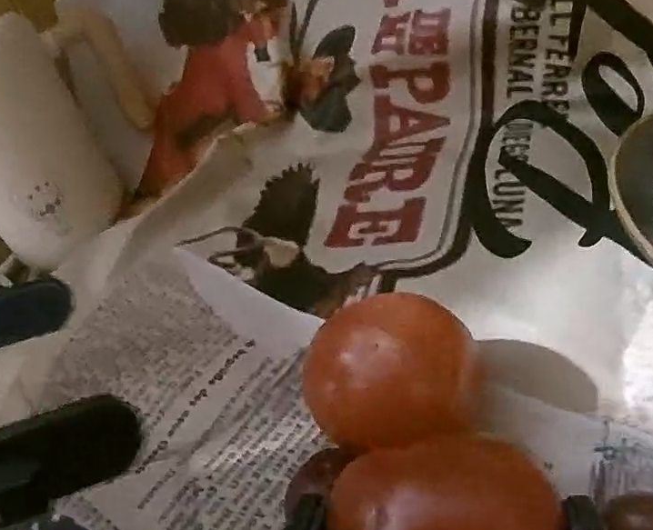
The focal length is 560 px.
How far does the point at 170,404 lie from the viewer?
0.179m

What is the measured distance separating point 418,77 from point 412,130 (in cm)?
2.7

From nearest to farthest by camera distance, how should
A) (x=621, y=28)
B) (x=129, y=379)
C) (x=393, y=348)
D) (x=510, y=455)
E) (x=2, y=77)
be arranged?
1. (x=510, y=455)
2. (x=393, y=348)
3. (x=129, y=379)
4. (x=621, y=28)
5. (x=2, y=77)

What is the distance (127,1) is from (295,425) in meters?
0.301

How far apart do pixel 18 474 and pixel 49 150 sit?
24.8 cm

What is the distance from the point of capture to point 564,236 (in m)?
0.191

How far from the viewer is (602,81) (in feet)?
0.776

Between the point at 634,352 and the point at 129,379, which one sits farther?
the point at 129,379

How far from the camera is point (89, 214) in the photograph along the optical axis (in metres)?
0.319

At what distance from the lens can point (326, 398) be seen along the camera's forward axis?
134 millimetres

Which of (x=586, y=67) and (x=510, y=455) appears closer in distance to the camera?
(x=510, y=455)

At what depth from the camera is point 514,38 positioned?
0.232 meters

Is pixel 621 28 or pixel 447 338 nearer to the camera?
pixel 447 338

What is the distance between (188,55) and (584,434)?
0.956 feet

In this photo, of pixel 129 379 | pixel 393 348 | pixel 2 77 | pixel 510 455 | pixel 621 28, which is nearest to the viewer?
pixel 510 455

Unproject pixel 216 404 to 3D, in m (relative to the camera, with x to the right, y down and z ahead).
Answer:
(-0.036, 0.043, 0.176)

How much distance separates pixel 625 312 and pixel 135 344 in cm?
17.2

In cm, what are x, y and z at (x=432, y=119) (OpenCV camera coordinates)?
(5.0, -7.4, 27.2)

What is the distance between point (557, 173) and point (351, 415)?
5.65 inches

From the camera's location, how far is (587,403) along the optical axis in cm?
14.2

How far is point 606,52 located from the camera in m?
0.229

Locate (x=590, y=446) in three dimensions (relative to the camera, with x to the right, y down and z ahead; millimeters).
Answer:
(70, 47, 132)

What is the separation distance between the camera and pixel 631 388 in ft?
0.460
